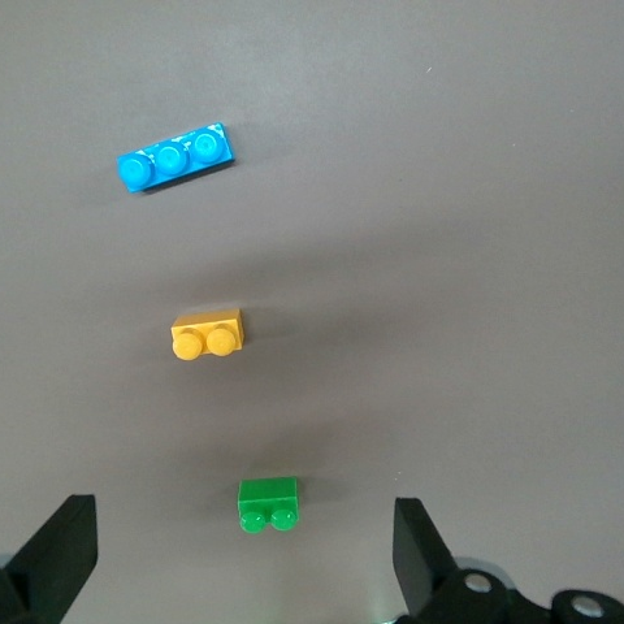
### In the wrist camera's frame, what's the left/right, up/down and forward/back translation from the green two-stud brick at x=268, y=501 to the blue three-stud brick at x=199, y=150? In cm, please. Count right and up and forward as positive.
[-5.4, +33.1, -11.8]

### Is the green two-stud brick at x=268, y=501 too wide to be grasped by fingers that can open only to 10 cm? True or false?
false

### Is the blue three-stud brick at x=199, y=150 too wide to fit in a gripper that opens to 5 cm? True or false?
false

### To drag the green two-stud brick at x=268, y=501 across to the yellow block at x=207, y=332, does it go up or down in the image?
up

